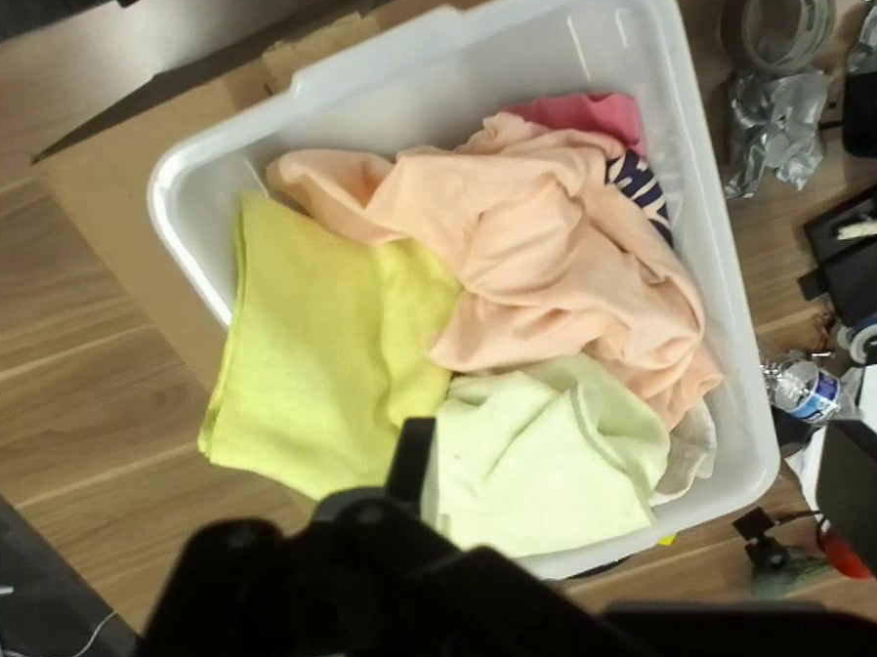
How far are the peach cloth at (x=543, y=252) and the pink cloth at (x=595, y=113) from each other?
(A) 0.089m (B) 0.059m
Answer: A
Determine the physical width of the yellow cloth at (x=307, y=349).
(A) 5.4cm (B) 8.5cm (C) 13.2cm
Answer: C
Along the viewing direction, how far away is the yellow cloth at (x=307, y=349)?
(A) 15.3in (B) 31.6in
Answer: A
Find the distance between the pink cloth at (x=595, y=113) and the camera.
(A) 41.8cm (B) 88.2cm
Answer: A
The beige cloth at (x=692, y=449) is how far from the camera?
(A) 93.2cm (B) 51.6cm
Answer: B
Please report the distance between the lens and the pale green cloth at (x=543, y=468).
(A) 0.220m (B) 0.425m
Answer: B
